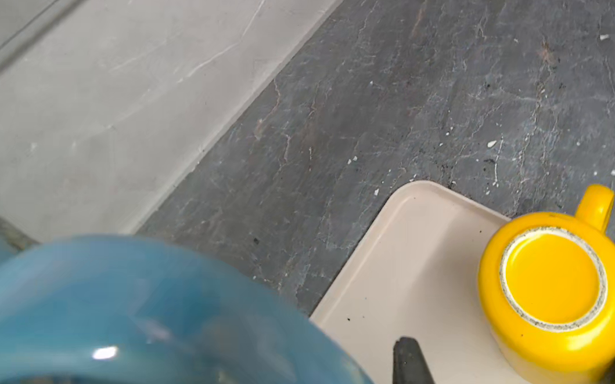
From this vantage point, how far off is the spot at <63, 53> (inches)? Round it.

Its depth is about 18in.

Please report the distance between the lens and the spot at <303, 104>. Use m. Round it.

0.52m or so.

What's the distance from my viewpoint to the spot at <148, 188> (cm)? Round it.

I'd say 58cm.

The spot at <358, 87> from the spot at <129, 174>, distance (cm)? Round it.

The distance is about 32cm.

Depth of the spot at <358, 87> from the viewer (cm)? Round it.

Close to 48cm.

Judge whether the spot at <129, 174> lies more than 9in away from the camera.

yes

